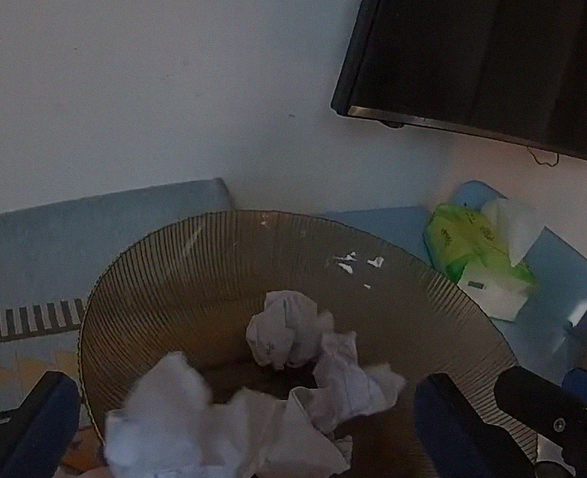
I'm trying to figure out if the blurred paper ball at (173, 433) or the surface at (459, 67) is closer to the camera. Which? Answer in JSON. {"estimate": "blurred paper ball at (173, 433)"}
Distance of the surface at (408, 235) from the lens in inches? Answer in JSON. {"estimate_in": 21.8}
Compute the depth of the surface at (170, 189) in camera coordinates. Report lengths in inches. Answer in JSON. {"estimate_in": 15.4}
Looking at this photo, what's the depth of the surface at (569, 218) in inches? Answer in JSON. {"estimate_in": 43.8}
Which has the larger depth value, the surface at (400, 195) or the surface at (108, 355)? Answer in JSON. {"estimate": "surface at (400, 195)"}
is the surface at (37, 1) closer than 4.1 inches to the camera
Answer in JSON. {"estimate": false}
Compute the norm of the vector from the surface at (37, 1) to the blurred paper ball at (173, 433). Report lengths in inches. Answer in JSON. {"estimate_in": 10.9}
